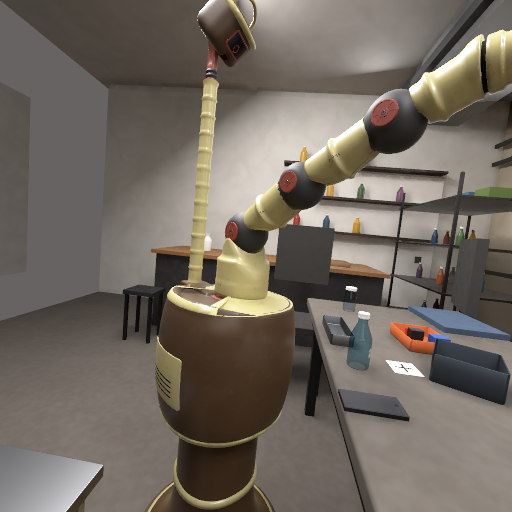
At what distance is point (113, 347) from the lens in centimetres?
248.5

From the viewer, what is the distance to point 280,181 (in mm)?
644

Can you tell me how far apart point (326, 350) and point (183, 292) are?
22.34 inches

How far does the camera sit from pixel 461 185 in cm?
216.5

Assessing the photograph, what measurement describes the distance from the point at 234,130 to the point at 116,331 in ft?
9.819

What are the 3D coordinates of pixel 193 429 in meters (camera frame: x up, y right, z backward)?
(-0.413, -0.149, -0.649)

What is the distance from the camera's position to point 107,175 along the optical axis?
4.140 m

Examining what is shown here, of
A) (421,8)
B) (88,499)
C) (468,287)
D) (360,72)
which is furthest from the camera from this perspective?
(360,72)

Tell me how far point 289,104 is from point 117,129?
255.1 cm

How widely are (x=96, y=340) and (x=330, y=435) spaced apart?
7.208ft

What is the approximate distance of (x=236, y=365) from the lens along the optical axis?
63.0 cm

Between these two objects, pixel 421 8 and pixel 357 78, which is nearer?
pixel 421 8

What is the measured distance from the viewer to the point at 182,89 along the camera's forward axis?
3.913m

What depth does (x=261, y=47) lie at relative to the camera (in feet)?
9.535

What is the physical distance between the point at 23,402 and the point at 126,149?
11.477 ft

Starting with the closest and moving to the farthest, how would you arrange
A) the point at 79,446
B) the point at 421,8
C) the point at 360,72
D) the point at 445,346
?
the point at 445,346 → the point at 79,446 → the point at 421,8 → the point at 360,72

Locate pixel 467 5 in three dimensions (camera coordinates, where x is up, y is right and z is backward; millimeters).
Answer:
(1963, 1657, -2140)

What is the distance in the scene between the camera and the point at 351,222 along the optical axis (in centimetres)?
374.8

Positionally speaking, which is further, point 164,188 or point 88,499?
point 164,188

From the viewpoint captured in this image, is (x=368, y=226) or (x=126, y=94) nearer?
(x=368, y=226)

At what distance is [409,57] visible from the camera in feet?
9.310

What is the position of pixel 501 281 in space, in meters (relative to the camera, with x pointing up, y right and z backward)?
(-0.308, 2.964, -3.298)

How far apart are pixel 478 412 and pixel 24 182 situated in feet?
21.630
